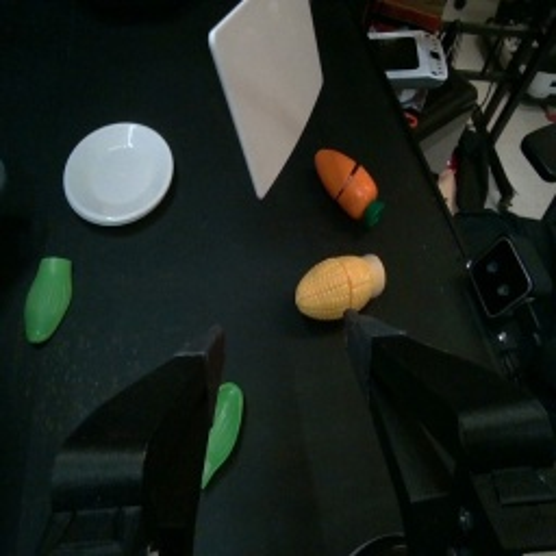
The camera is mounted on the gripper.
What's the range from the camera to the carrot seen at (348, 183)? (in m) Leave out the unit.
0.335

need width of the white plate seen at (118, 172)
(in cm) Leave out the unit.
10.1

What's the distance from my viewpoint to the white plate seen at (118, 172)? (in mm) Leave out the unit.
339

